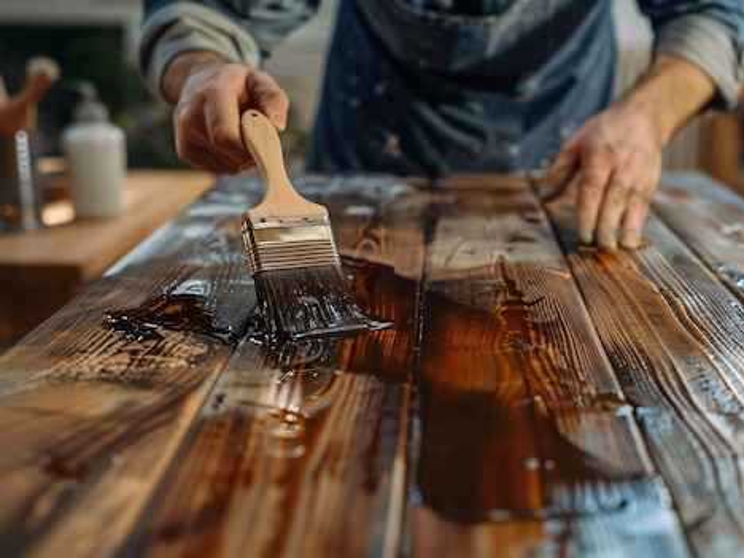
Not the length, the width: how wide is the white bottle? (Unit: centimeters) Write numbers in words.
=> Eight centimetres
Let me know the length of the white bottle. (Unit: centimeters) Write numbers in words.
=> Eighteen centimetres
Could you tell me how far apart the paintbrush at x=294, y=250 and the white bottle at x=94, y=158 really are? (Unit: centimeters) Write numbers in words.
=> One hundred seven centimetres
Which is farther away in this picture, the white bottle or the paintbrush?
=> The white bottle
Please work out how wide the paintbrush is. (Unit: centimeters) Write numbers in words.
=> Six centimetres
